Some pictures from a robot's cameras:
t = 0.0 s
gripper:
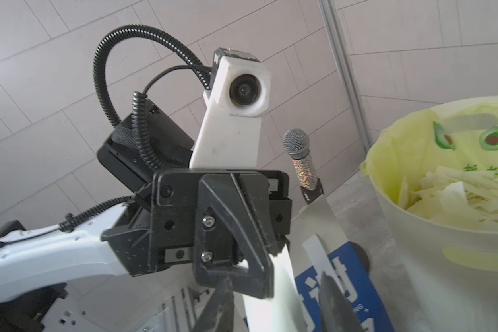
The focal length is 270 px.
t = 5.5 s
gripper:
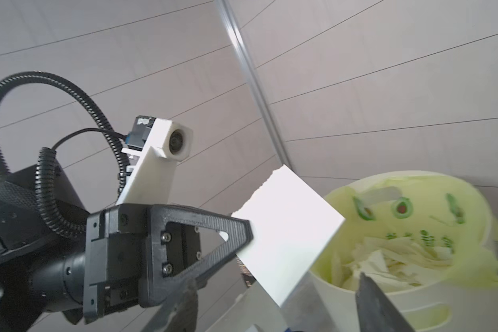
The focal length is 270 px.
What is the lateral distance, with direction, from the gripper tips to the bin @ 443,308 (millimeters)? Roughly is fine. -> right 174
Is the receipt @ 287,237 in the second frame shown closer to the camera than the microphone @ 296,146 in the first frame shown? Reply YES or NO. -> YES
